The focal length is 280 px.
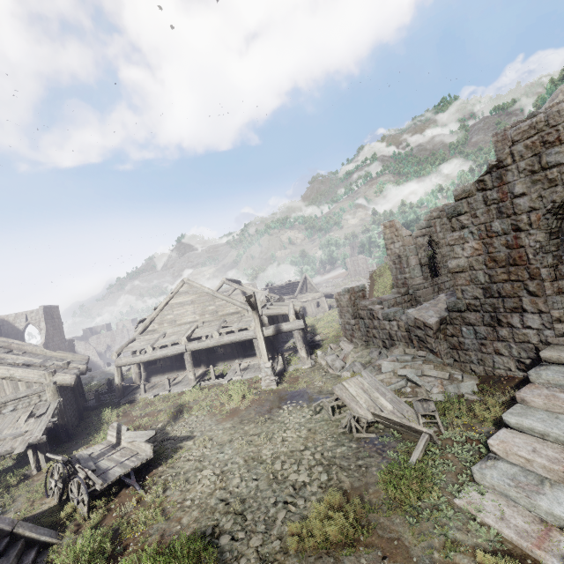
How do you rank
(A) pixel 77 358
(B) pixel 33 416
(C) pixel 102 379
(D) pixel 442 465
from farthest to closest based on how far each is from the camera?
(C) pixel 102 379 → (A) pixel 77 358 → (B) pixel 33 416 → (D) pixel 442 465

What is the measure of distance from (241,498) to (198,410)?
6.83 m

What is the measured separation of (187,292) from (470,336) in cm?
1598

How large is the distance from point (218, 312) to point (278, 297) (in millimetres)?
11450

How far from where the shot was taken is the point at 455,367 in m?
10.5

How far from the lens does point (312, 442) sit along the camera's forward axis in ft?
28.3

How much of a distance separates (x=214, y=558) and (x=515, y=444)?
653 cm

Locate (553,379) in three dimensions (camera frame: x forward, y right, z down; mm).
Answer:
(6805, 6560, 2350)

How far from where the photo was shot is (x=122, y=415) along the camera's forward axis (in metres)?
14.7

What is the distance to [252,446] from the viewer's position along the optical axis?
9.15 metres

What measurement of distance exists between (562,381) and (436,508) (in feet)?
14.2

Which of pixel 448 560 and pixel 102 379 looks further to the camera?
pixel 102 379

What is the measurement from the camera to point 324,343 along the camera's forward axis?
1938cm

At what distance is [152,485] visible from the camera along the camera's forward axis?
827cm

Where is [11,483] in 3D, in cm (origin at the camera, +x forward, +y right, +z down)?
(980, -942, 700)

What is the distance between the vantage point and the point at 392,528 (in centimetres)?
534

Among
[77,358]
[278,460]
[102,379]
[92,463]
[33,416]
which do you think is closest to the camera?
[278,460]

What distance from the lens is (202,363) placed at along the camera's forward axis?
719 inches

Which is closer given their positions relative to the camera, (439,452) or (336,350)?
(439,452)

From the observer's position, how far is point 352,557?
4.96 meters

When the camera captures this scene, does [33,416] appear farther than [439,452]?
Yes

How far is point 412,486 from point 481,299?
20.8 ft

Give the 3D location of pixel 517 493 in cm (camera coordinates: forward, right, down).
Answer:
(522, 437, 391)
